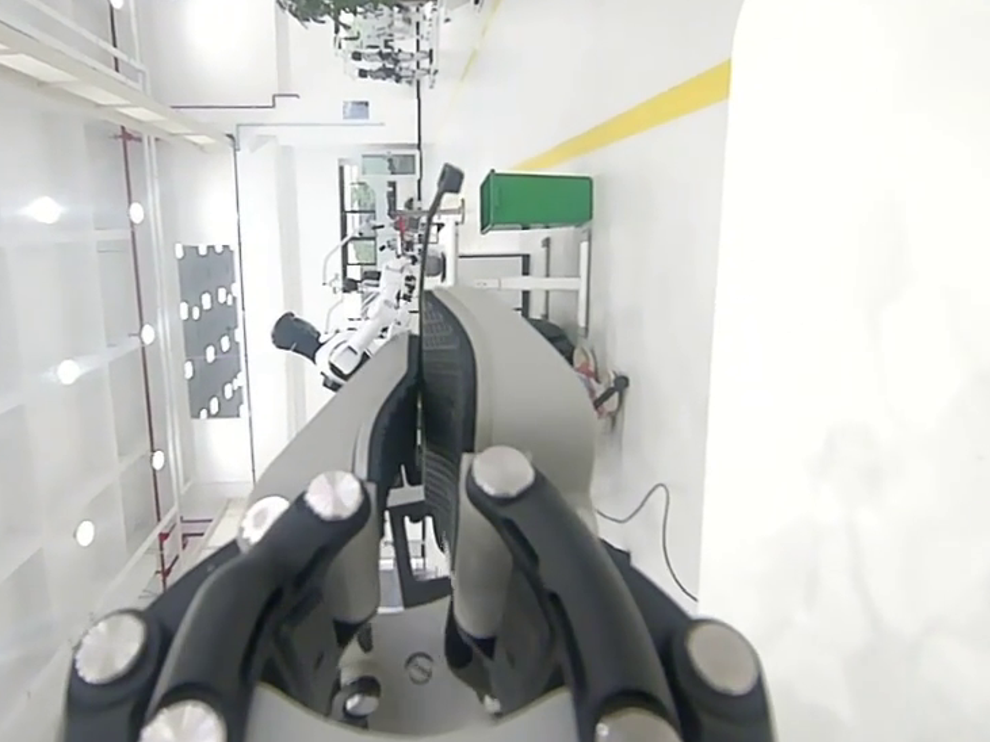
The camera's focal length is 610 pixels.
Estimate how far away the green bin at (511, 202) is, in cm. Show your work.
True size ~ 48.0 cm
Opposite edges: (481, 201), (592, 201)
Size in the image = 592 - 481 = 111 px
Depth = focal length * true size / size in the image = 610 * 48.0 / 111 = 263.8 cm
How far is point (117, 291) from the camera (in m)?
6.606
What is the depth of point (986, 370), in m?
0.232
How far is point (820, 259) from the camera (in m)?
0.322
